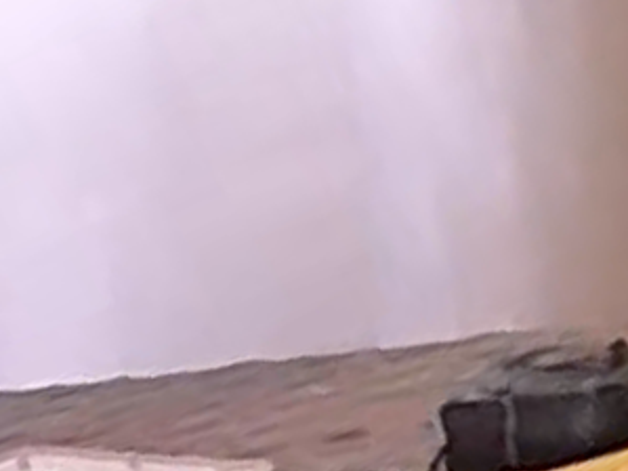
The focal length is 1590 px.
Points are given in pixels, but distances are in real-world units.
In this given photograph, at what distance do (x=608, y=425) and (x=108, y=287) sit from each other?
95.9 cm

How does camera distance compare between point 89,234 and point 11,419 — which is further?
point 89,234

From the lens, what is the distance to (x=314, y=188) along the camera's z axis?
51.73 inches

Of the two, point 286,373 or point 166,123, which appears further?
point 166,123

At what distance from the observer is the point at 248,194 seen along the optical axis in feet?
4.363

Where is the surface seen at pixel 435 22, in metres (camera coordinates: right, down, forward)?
(0.091, -0.159, 1.199)

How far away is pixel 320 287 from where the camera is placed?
135.1cm

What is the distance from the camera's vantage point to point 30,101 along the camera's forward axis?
1306 millimetres

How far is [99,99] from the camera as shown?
4.265 ft

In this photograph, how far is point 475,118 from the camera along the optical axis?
4.084 feet

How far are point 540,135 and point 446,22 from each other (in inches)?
4.77

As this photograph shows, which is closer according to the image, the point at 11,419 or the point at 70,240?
the point at 11,419

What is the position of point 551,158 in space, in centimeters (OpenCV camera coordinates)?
(18.6, -5.9, 124.7)

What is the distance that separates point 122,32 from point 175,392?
659 mm

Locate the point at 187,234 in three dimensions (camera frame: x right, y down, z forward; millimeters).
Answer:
(-107, -1, 1344)

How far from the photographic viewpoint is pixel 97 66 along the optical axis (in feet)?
4.211

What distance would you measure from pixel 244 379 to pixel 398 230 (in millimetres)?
664

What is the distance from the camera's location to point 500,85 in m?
1.226

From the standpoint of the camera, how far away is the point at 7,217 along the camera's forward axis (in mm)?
1344

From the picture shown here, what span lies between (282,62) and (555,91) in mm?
218

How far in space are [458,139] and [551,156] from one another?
0.074 metres
